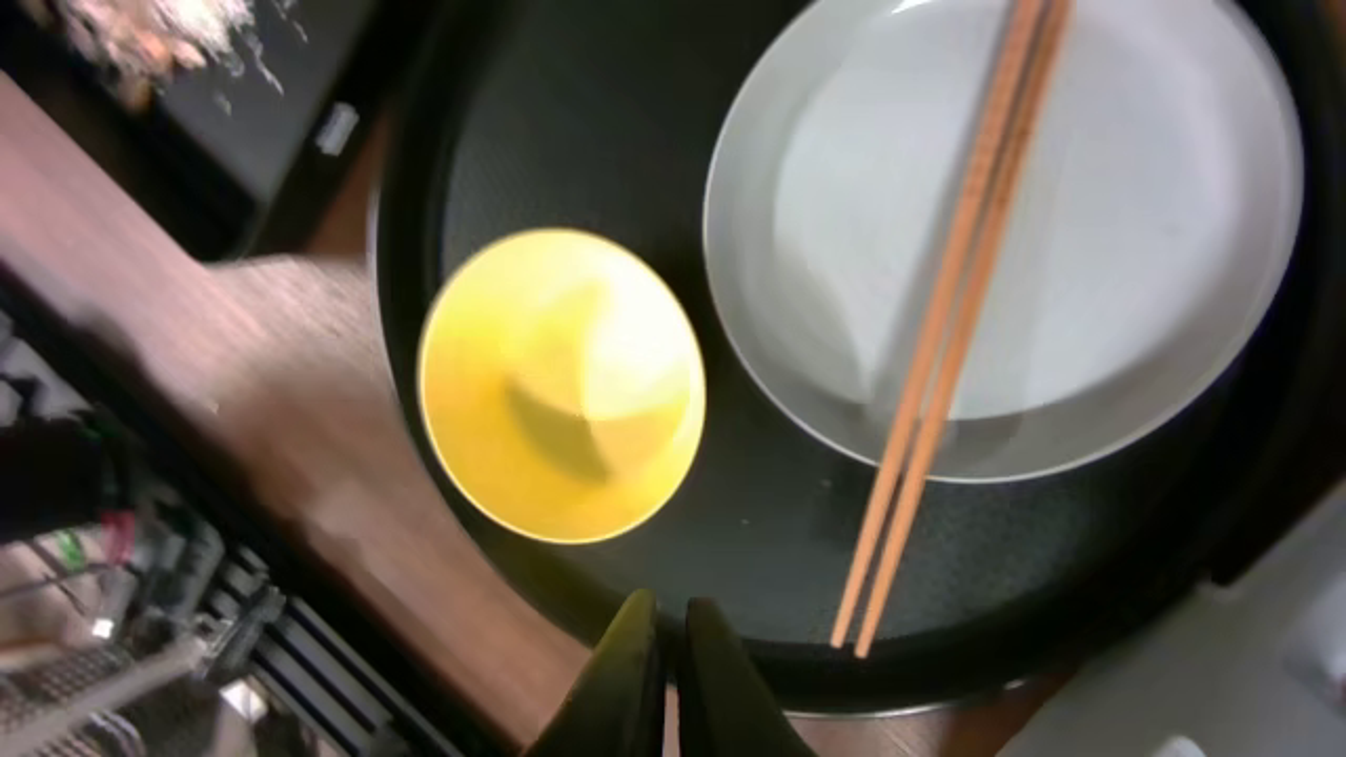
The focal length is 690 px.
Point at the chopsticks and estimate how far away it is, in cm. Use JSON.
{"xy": [957, 316], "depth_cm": 23.9}
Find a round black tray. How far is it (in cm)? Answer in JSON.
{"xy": [779, 551], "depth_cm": 28.8}
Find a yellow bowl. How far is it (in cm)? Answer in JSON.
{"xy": [560, 383], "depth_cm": 31.1}
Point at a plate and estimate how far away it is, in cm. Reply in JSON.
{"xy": [1113, 232], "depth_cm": 23.6}
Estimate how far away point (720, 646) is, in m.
0.075
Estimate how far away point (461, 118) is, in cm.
31.4
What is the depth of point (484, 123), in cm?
31.2
